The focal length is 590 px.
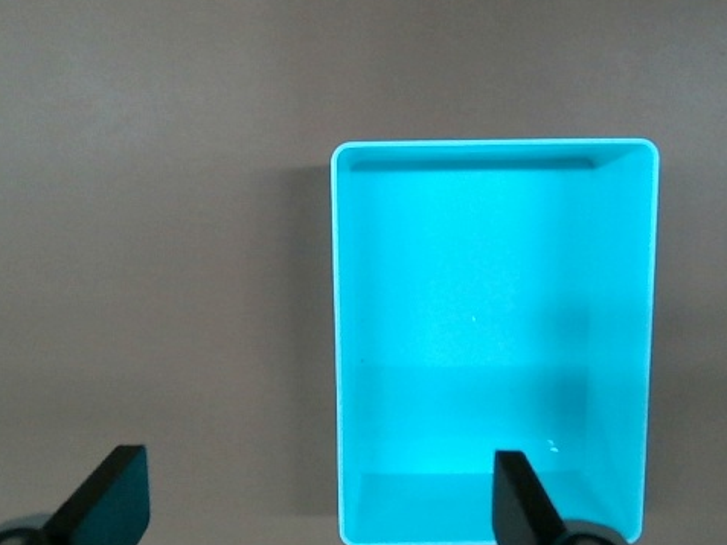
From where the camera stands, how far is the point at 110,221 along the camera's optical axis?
0.538 m

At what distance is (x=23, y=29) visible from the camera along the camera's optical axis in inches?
20.15

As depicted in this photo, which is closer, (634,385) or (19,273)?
(634,385)

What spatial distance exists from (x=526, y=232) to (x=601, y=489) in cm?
23.9

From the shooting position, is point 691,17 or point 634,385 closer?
point 634,385

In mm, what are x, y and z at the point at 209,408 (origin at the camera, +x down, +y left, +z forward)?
(129, 146, 565)

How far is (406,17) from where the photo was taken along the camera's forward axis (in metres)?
0.507

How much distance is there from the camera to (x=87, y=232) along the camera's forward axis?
540mm

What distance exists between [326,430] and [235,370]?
0.103 m

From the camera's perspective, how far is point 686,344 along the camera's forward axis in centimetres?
54.9

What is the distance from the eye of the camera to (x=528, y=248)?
53.7 centimetres

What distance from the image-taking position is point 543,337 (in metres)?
0.550

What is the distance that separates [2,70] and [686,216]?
632mm

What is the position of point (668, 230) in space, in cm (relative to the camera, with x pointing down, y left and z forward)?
(-3.8, -27.8, 53.3)

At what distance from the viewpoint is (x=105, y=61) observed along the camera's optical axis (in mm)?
516

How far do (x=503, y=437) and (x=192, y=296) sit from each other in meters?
0.321

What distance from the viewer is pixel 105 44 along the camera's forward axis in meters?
0.513

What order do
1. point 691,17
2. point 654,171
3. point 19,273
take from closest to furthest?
point 654,171, point 691,17, point 19,273

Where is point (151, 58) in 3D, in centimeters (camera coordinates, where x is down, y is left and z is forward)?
(-19.1, 18.8, 51.5)

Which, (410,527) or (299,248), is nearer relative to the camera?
(410,527)

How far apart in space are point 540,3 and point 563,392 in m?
0.353

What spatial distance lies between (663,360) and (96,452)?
21.51 inches

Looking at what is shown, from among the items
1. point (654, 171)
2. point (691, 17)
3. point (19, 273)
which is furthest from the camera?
point (19, 273)
